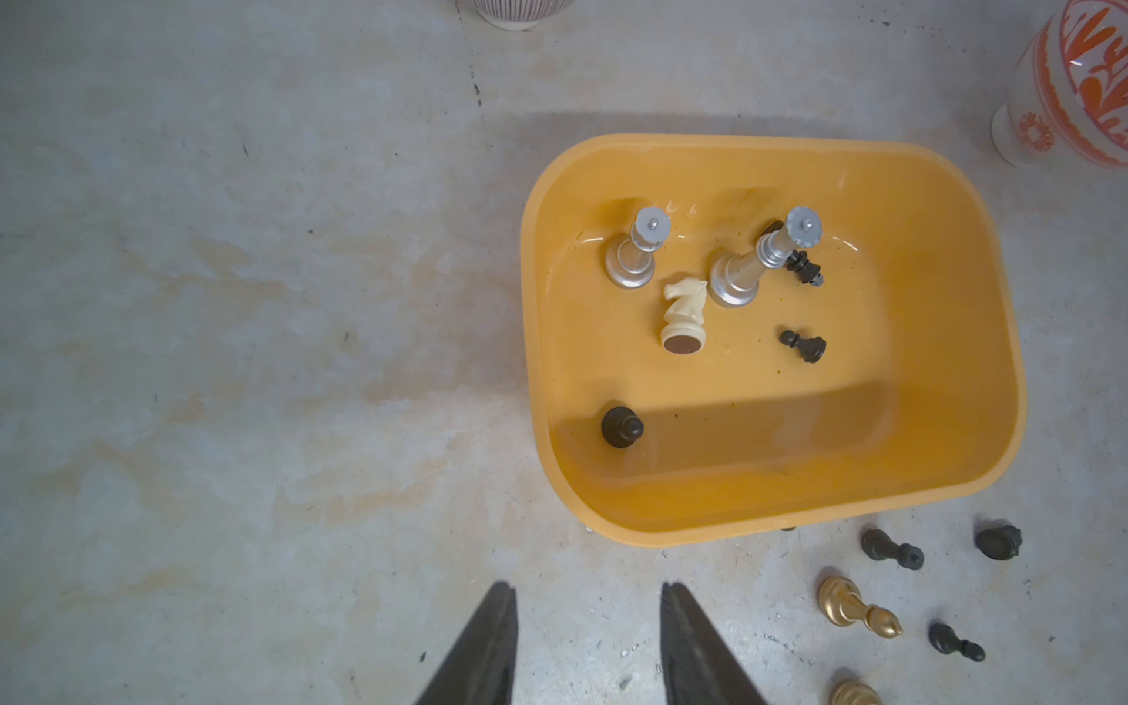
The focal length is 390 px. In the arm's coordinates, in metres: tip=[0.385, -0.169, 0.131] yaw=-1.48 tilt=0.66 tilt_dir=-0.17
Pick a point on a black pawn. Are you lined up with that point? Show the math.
Black pawn: at (946, 642)
Where the gripper would land if lowered vertically: (532, 509)
Offset right in the picture: about 0.246 m
Offset up in the picture: about -0.078 m
Picture right, in the arm's axes = (cos(yaw), sin(yaw)) = (cos(-1.48), sin(-1.48)) = (0.091, -0.996)
Picture up, in the arm's axes = (-sin(yaw), cos(yaw)) = (0.996, 0.091)
Move = offset right * picture right + offset up * picture up = 0.246 * (0.091, -0.996) + (-0.078) * (0.996, 0.091) = (-0.055, -0.252) m
Target = tip + move = (0.385, -0.169) + (-0.055, -0.252) = (0.330, -0.421) m
Distance to move = sqrt((-0.055)^2 + (-0.252)^2) = 0.258 m
Lined up (within 0.02 m)? 0.258 >= 0.02, so no
